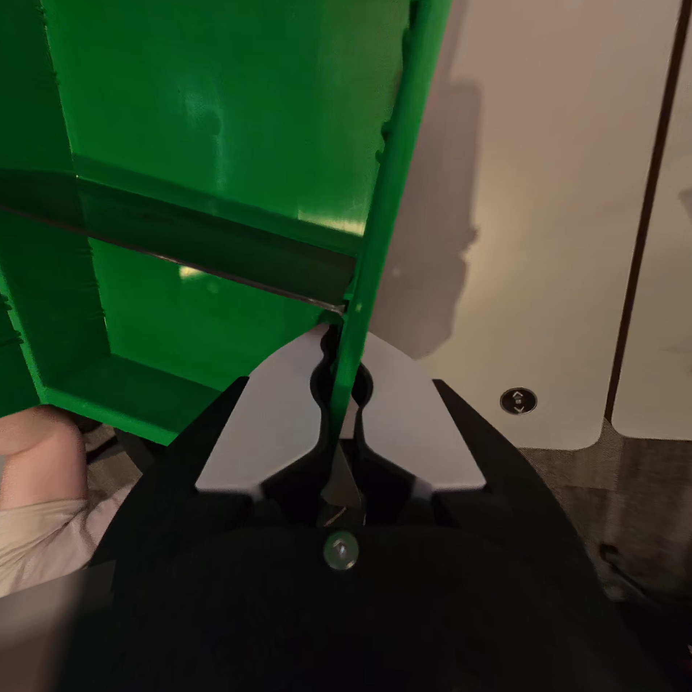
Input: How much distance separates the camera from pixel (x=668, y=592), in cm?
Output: 120.2 centimetres
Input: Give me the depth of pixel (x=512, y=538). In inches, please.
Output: 2.2 inches
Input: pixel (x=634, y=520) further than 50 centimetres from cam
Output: yes
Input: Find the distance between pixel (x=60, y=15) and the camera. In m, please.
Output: 0.143 metres
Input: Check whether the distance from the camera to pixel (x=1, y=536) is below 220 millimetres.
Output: no
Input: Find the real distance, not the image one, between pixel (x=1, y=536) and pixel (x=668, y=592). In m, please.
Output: 2.132 metres
